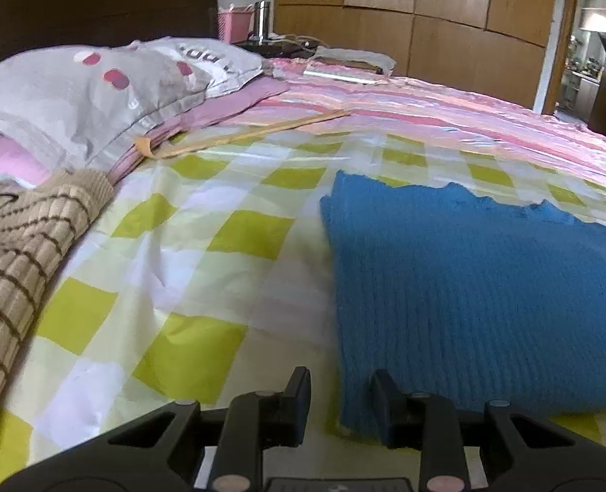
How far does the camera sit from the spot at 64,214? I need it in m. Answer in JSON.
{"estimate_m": 0.251}
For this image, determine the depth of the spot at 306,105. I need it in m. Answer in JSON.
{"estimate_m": 0.701}
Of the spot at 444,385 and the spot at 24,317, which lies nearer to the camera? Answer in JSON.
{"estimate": "spot at 444,385"}
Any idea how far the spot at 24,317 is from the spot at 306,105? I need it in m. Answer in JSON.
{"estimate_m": 0.636}
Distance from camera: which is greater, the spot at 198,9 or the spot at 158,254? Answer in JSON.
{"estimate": "spot at 198,9"}
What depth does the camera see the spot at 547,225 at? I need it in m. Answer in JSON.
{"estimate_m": 0.278}
